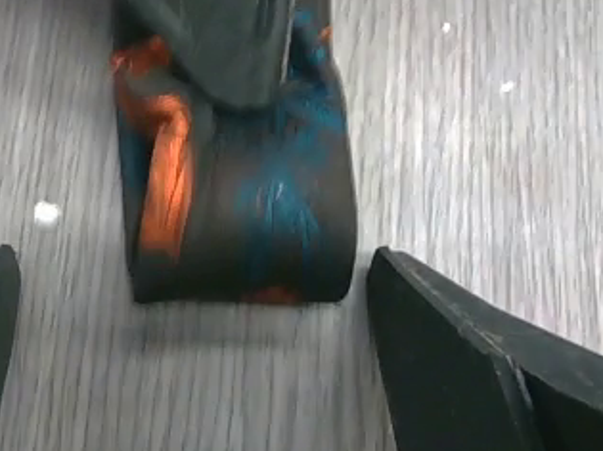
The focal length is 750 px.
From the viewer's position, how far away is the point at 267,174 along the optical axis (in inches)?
5.17

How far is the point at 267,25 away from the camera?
0.12 meters

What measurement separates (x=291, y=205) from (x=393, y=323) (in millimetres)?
29

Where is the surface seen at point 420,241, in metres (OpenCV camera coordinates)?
(0.024, 0.003, 0.160)

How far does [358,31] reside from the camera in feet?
0.55

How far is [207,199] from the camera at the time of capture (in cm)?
12.9

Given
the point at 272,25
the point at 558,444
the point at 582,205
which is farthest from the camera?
the point at 582,205

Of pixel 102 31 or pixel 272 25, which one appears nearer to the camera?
pixel 272 25

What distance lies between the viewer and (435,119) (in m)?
0.17

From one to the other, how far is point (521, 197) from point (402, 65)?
0.04m

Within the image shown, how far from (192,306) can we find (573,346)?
0.08 metres

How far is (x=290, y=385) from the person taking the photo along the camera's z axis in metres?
0.15

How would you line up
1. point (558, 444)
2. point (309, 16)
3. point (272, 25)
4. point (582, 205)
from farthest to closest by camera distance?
point (582, 205) → point (309, 16) → point (272, 25) → point (558, 444)

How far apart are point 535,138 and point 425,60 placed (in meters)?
0.03

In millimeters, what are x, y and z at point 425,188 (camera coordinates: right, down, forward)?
(26, -8, 162)

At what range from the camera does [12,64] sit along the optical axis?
6.19 inches

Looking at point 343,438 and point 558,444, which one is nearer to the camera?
point 558,444

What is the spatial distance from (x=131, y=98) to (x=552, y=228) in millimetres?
91

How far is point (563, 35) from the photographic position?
0.564ft

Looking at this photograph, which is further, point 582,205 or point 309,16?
point 582,205

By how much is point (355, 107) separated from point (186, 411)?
0.237 feet

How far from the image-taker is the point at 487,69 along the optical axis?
0.17 meters

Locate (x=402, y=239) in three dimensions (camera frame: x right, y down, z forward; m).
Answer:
(0.021, 0.003, 0.159)
